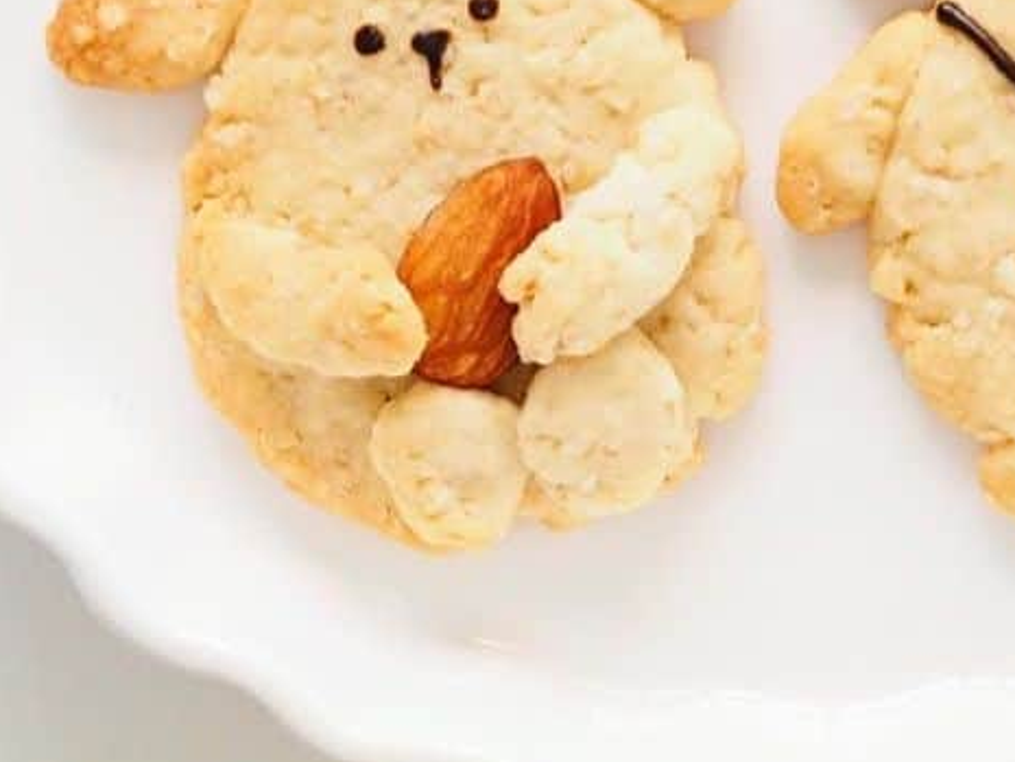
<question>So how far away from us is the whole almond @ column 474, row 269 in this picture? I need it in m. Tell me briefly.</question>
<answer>Around 0.437 m.</answer>
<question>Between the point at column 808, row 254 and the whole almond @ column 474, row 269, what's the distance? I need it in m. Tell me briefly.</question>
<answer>roughly 0.036 m</answer>
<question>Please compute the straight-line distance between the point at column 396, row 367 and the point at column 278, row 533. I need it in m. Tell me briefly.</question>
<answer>It comes to 0.027 m.</answer>
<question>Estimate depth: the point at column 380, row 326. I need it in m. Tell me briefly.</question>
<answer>About 0.433 m from the camera.</answer>
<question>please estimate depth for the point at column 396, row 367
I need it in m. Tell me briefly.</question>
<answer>Somewhere near 0.435 m.</answer>
